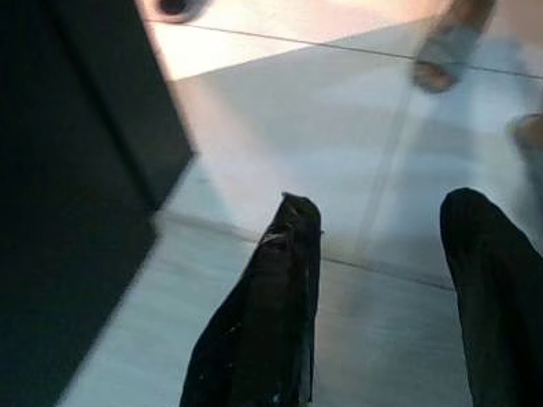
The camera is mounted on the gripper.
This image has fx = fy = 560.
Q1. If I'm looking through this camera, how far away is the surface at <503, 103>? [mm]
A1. 998 millimetres

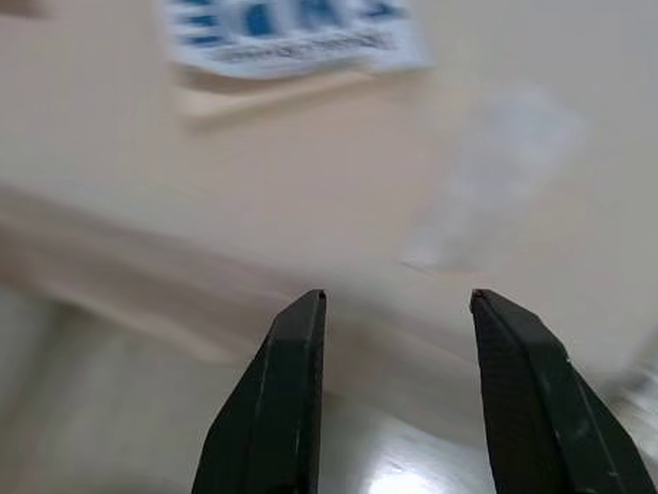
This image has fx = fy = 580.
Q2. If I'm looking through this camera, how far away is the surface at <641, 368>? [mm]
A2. 284 millimetres

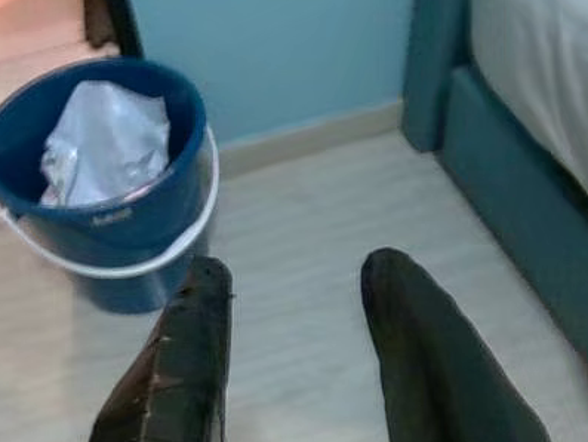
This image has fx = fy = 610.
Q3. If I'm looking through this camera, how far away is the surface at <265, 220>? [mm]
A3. 978 millimetres

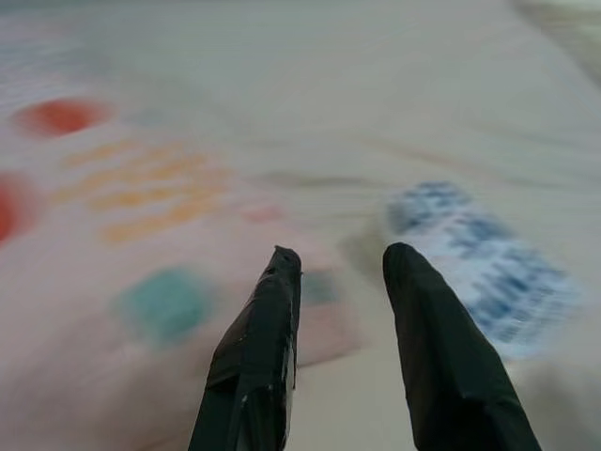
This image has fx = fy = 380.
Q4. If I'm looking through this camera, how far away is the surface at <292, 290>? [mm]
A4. 86 millimetres

